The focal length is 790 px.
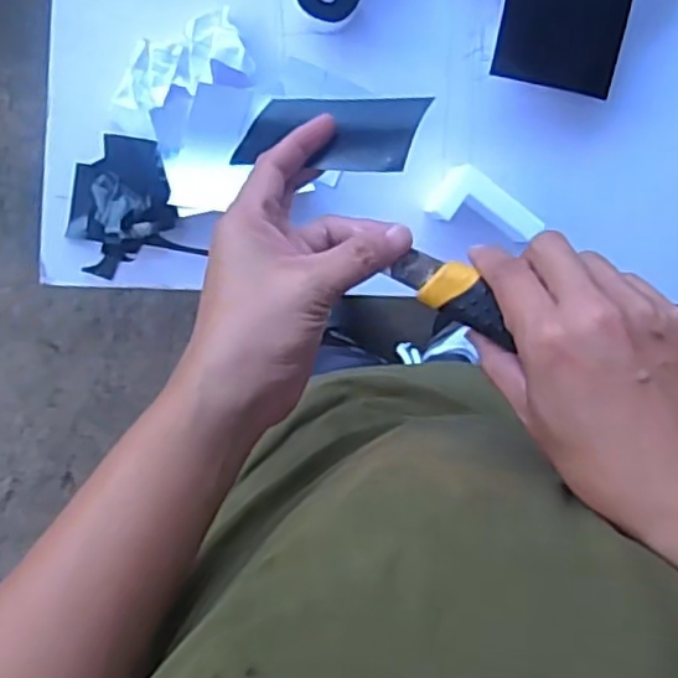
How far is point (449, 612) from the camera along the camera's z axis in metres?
0.299

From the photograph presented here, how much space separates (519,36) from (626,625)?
0.461 metres

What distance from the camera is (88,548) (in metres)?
0.365

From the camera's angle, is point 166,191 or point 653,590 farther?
point 166,191

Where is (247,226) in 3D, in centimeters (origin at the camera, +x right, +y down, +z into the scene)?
(-4.5, -5.8, 39.1)

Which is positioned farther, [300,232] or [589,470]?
[300,232]

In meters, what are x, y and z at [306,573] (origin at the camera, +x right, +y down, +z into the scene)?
(-0.011, 0.090, 0.327)

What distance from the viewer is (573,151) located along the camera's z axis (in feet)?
2.113

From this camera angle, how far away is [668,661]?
10.91 inches

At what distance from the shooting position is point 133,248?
62.6 centimetres

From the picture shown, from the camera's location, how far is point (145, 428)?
37.2 cm

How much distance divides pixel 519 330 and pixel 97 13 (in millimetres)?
448

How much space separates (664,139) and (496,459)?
1.292 feet

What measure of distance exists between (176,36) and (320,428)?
13.16 inches

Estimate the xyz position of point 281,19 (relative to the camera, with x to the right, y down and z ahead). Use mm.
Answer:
(-46, -262, 617)

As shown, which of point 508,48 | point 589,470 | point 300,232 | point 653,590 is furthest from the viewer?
point 508,48

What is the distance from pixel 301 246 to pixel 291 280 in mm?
56

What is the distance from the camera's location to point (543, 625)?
0.291 metres

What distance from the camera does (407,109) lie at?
0.430 metres

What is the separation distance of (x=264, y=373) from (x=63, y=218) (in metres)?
0.330

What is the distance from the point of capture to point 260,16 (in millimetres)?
617

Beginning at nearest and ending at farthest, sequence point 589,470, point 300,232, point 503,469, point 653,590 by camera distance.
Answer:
point 653,590
point 589,470
point 503,469
point 300,232

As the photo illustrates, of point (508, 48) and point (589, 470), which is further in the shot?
point (508, 48)
